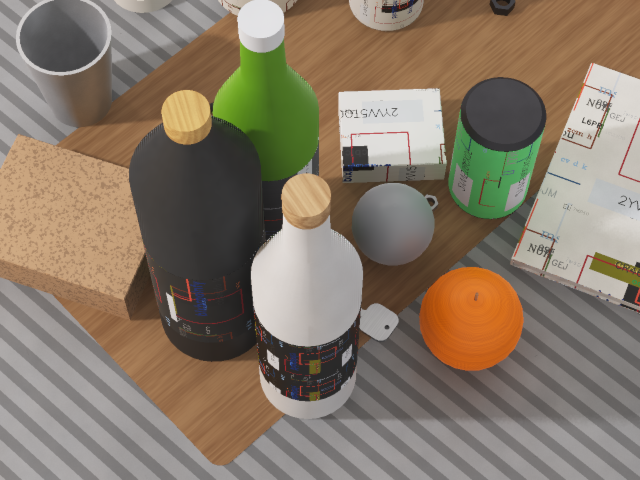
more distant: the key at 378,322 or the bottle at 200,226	the key
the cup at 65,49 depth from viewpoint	1.27 m
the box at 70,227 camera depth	1.20 m
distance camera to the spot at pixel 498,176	1.18 m
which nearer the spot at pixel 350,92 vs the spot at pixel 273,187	the spot at pixel 273,187
